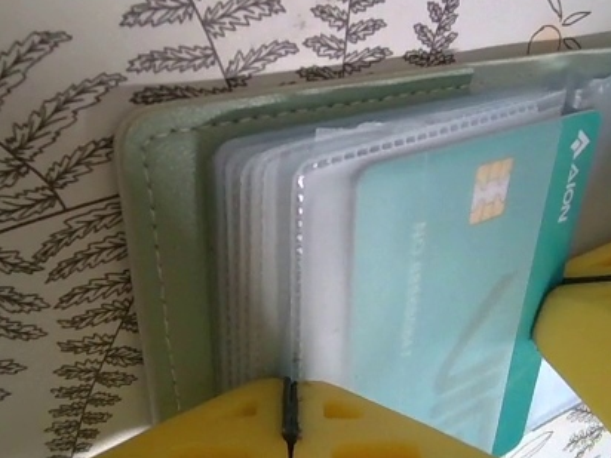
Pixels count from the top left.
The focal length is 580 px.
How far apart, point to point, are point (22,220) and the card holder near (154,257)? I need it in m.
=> 0.018
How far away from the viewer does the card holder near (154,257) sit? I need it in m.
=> 0.081
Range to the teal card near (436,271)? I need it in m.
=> 0.098
